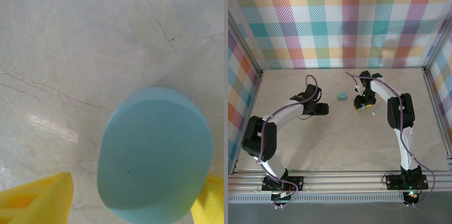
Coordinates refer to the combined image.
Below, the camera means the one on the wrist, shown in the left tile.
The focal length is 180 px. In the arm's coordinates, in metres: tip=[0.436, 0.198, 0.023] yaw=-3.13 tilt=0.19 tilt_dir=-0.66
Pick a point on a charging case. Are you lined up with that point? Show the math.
Charging case: pixel (155, 154)
Going straight down, the gripper lands at: (129, 181)
Offset right in the picture ≈ 0.012 m
Offset up in the picture ≈ 0.028 m
Picture right, in the arm's axes = (cos(yaw), sin(yaw)) = (cos(-3.13), sin(-3.13)) = (-1.000, -0.012)
Picture up, in the arm's axes = (-sin(yaw), cos(yaw)) = (0.012, -1.000)
Move = offset right × picture right + offset up × picture up = 0.012 × (-1.000, -0.012) + 0.028 × (0.012, -1.000) = (-0.012, -0.028) m
Goal = tip + move = (0.436, 0.198) + (-0.012, -0.028) = (0.424, 0.170) m
Length of the move = √((-0.012)² + (-0.028)²) = 0.030 m
Lined up (within 0.02 m)? 0.030 ≥ 0.02, so no
